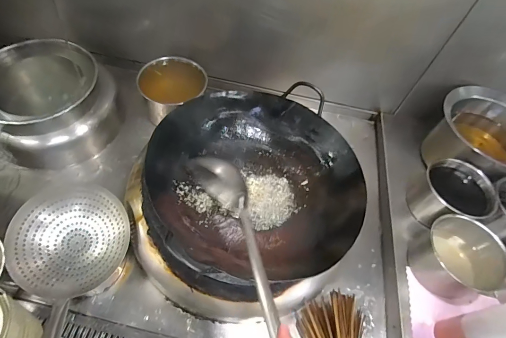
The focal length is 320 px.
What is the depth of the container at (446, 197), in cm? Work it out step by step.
Endpoints: (405, 194), (496, 194)
Real size ~ 22.2 cm
Size in pixels = 496 - 405 = 91 px
Distance from the camera = focal length * real size / size in pixels = 320 * 22.2 / 91 = 78.1 cm
